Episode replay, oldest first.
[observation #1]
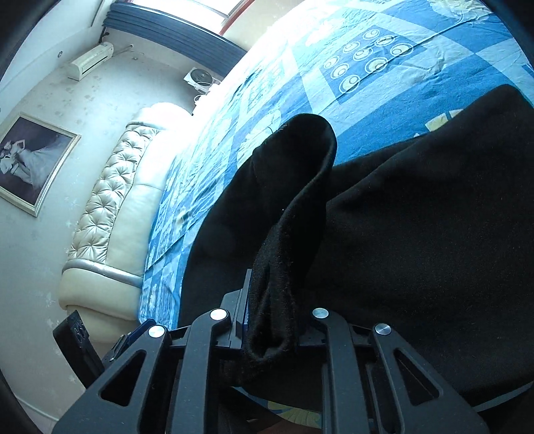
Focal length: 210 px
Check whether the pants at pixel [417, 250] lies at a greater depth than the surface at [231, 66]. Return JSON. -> {"result": false}
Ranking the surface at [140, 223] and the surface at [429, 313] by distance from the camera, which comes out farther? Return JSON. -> {"result": "surface at [140, 223]"}
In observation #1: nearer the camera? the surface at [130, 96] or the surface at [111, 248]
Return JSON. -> {"result": "surface at [111, 248]"}
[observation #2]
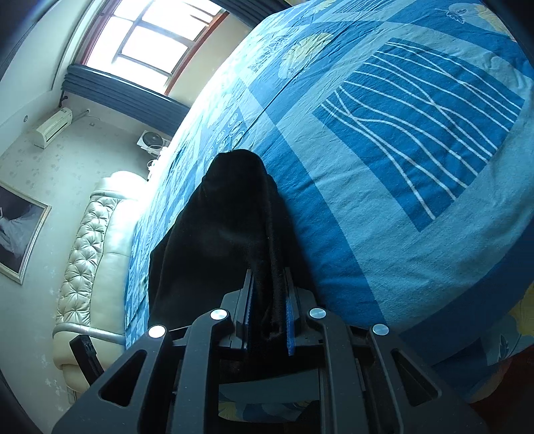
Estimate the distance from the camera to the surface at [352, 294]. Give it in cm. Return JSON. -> {"result_cm": 11.0}
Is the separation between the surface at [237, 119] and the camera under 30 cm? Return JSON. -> {"result": false}
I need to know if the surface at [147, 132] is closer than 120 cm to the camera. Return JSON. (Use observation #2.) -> {"result": false}
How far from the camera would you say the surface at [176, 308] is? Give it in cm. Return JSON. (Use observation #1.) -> {"result_cm": 42.2}
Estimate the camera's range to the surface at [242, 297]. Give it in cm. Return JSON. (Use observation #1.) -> {"result_cm": 9.5}
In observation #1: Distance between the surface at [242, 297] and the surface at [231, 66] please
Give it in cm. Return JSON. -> {"result_cm": 322.5}
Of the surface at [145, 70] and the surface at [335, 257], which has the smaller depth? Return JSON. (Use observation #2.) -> {"result": "surface at [335, 257]"}
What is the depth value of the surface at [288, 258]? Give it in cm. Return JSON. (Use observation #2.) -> {"result_cm": 13.7}
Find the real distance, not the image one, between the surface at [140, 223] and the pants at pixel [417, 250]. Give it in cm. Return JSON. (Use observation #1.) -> {"result_cm": 136.4}
